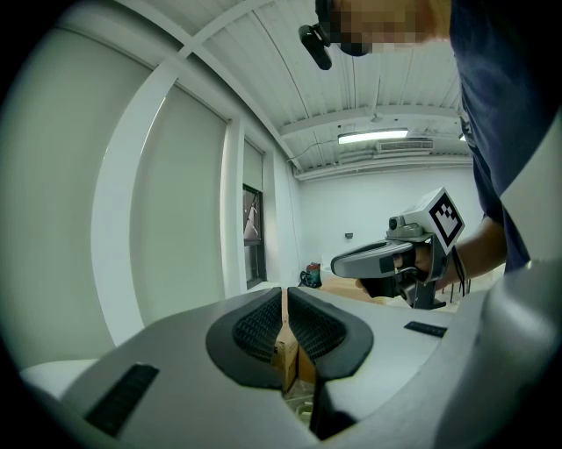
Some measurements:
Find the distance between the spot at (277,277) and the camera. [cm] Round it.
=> about 186 cm
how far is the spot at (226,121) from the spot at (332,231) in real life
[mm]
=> about 2808 mm
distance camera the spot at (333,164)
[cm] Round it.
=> about 270 cm
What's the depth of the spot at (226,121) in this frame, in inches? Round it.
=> about 49 in
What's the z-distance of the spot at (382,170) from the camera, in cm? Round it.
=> about 251 cm
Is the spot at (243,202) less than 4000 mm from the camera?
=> yes
